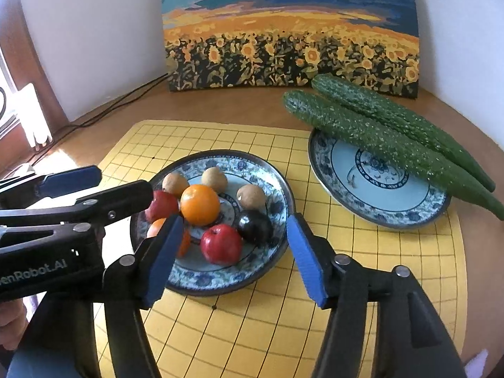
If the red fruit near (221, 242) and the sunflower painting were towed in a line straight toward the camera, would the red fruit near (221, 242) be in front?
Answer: yes
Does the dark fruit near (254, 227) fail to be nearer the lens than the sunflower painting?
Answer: no
